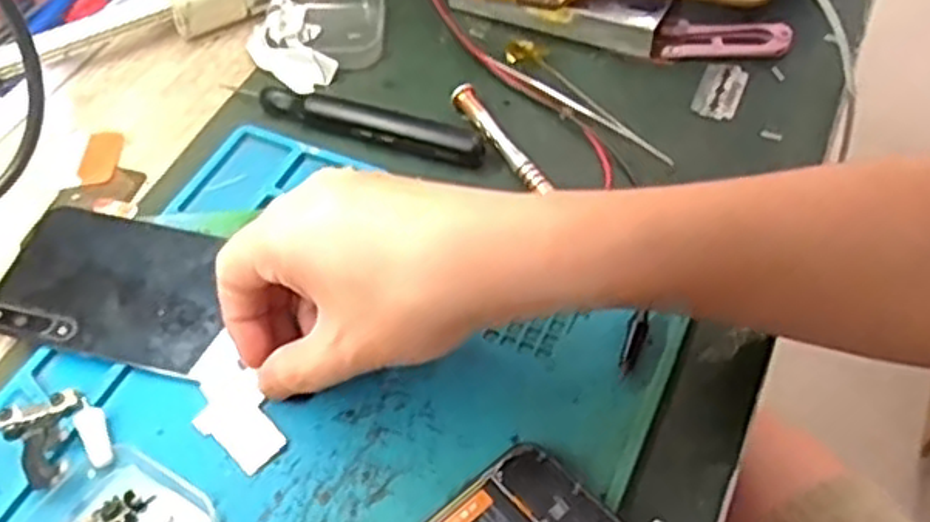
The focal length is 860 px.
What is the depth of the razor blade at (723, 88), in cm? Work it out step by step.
Edge pixels: (732, 63), (709, 119)
Physical span ≈ 3.2 cm
Span in the image = sqrt((732 - 709)^2 + (119 - 63)^2) = 61 px
Depth = focal length * physical span / span in the image = 860 * 3.2 / 61 = 45.1 cm
